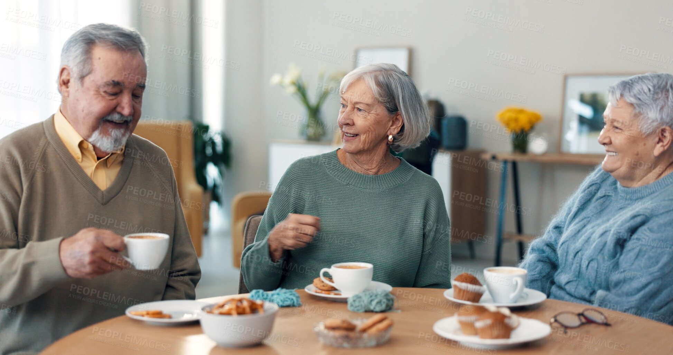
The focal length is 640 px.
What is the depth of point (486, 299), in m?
1.422
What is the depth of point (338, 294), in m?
1.480
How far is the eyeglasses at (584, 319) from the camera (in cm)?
129.5
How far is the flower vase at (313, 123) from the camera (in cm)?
593.0
